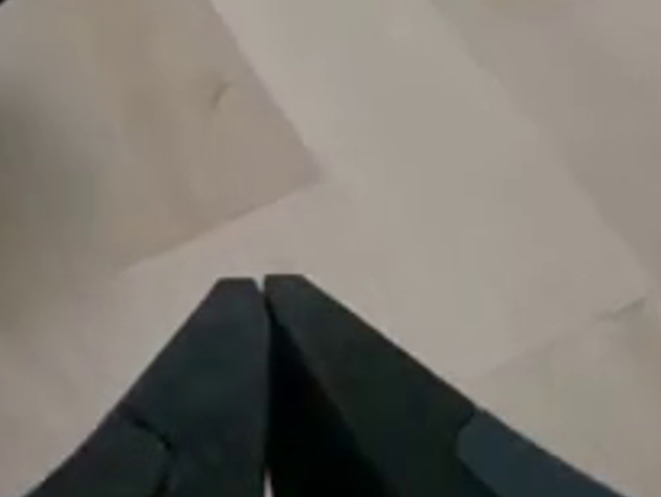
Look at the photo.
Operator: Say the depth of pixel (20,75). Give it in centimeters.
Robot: ~21.6 centimeters
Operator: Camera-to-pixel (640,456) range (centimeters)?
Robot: ~19.5 centimeters
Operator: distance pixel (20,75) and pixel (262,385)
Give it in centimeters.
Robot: ~15.6 centimeters
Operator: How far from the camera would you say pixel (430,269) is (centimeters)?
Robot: ~20.7 centimeters
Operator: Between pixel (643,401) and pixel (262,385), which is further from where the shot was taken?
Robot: Pixel (643,401)
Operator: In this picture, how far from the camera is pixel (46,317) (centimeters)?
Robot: ~19.2 centimeters
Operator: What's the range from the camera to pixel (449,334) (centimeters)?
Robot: ~20.1 centimeters
